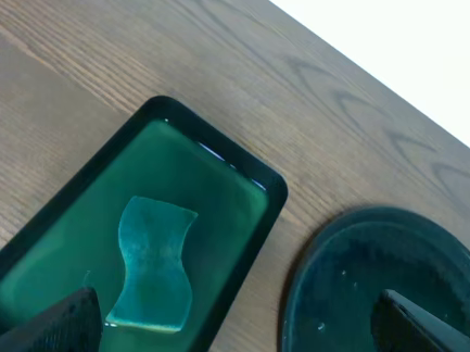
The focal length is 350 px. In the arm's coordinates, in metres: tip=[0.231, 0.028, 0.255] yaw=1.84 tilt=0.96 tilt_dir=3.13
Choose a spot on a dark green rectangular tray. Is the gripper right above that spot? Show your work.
Dark green rectangular tray: at (167, 161)
Where the gripper would land: (125, 338)
Offset right in the image ≈ 0.021 m
Offset up in the image ≈ 0.184 m
Image right, in the arm's axes = (cos(yaw), sin(yaw)) = (cos(1.84), sin(1.84)) = (-0.266, 0.964)
Image up, in the arm's axes = (-sin(yaw), cos(yaw)) = (-0.964, -0.266)
Move = offset right · image right + offset up · image up = 0.021 · (-0.266, 0.964) + 0.184 · (-0.964, -0.266) = (-0.183, -0.029) m
Target = tip + move = (0.231, 0.028) + (-0.183, -0.029) = (0.048, -0.001) m
Distance to move = √((-0.183)² + (-0.029)²) = 0.185 m
Lined up (within 0.02 m)? 0.185 ≥ 0.02, so no
